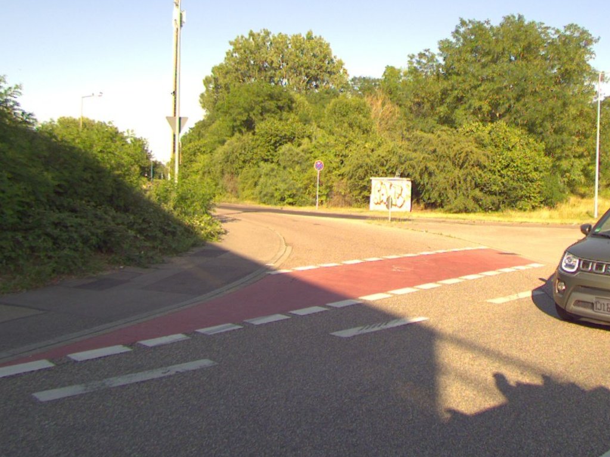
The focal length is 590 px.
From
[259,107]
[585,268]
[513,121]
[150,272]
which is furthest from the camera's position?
[259,107]

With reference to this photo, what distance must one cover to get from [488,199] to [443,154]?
385 centimetres

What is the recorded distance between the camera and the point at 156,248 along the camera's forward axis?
40.8 feet

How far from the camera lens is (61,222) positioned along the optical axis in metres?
10.7

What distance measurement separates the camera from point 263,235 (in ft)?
54.1

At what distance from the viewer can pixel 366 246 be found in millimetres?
15003

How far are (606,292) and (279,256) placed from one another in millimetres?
7461

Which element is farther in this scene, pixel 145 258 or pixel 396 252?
pixel 396 252

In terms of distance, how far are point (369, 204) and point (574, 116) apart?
17072 mm

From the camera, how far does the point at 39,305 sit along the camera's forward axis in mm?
7537

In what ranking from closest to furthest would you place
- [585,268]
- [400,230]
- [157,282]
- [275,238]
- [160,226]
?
1. [585,268]
2. [157,282]
3. [160,226]
4. [275,238]
5. [400,230]

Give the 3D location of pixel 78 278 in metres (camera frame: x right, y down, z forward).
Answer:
(-3.46, 0.73, 9.35)

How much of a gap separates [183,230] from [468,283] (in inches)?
279

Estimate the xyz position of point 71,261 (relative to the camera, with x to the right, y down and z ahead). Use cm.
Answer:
(-369, 49, 966)

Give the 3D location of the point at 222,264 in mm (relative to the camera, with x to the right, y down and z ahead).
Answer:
(-1547, 647, 11344)

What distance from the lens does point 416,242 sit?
1641 cm

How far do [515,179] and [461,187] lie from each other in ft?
10.8

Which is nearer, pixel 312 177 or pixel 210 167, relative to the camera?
pixel 312 177

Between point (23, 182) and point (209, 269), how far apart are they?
337 cm

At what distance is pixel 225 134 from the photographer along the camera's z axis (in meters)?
52.4

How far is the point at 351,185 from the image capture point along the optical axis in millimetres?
39750

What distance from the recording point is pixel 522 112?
139 feet

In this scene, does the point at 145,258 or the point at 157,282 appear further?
the point at 145,258
